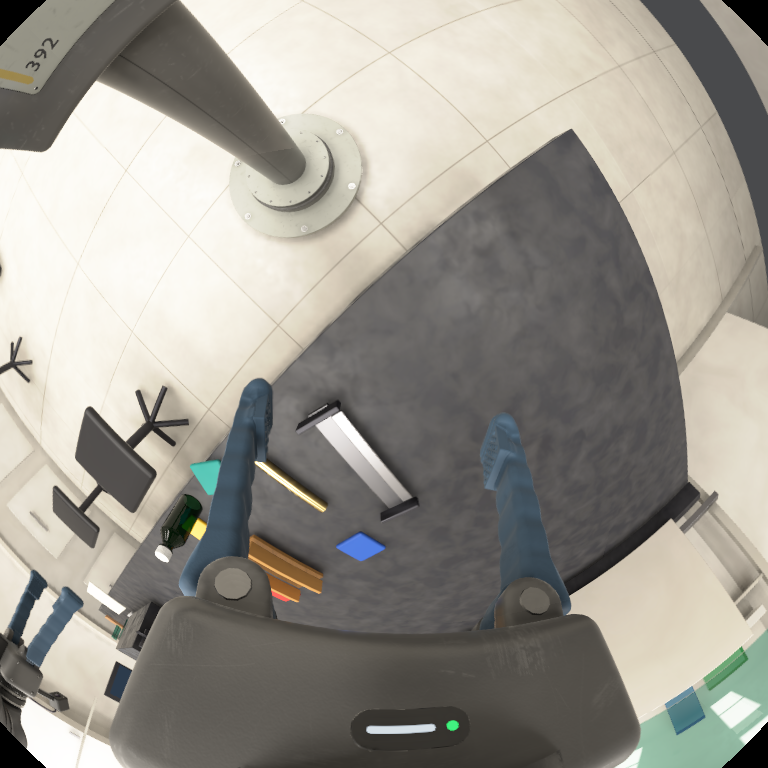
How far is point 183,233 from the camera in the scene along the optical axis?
104.6 cm

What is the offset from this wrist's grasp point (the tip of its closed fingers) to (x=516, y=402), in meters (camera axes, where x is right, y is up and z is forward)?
(0.195, -0.006, 0.246)

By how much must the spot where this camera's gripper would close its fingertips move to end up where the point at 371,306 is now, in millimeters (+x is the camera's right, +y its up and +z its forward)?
(-14, 114, 185)

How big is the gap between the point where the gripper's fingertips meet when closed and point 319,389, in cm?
24.1

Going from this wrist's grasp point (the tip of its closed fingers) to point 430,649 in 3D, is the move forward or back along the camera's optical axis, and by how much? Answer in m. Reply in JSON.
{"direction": "back", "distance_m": 0.134}

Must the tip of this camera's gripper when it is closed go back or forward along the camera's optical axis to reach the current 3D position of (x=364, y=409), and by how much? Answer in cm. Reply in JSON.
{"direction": "forward", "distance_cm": 24.0}

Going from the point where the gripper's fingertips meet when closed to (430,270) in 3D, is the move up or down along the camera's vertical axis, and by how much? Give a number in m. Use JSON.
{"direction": "up", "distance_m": 0.155}

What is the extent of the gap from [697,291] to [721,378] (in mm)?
594

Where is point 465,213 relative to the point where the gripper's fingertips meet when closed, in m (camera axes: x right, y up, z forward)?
(0.098, 0.223, 0.142)

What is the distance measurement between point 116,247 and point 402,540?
5.757 feet

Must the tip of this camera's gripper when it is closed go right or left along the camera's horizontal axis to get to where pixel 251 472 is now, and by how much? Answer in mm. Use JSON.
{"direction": "left", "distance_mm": 53}

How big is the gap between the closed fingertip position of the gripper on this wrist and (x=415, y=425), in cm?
26.0

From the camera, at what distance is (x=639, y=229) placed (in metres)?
1.08

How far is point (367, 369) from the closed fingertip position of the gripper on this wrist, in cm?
22.2

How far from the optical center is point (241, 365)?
1.31 m

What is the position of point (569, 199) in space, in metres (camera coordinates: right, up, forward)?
(0.246, 0.244, 0.305)

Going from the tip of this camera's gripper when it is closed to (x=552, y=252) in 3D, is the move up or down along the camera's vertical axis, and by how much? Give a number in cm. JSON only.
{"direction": "up", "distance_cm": 19.3}

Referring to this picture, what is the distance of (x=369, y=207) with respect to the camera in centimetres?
107.0

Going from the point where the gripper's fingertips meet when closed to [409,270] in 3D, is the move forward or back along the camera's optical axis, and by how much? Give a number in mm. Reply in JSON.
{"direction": "forward", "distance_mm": 169}

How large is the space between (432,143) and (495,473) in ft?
4.28
